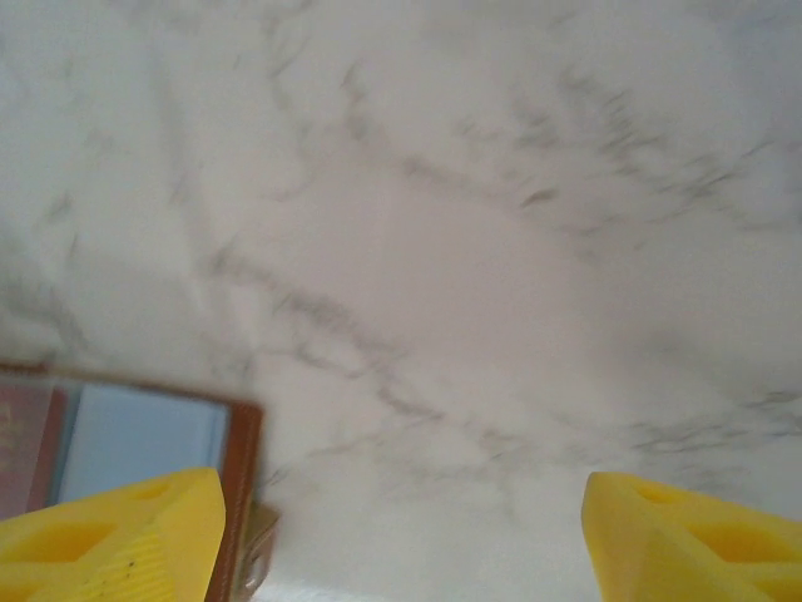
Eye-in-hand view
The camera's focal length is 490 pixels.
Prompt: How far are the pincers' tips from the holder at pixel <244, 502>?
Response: Approximately 13.5 centimeters

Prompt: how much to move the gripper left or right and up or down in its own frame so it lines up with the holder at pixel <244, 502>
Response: 6.6 centimeters to the left, then 8.7 centimeters down

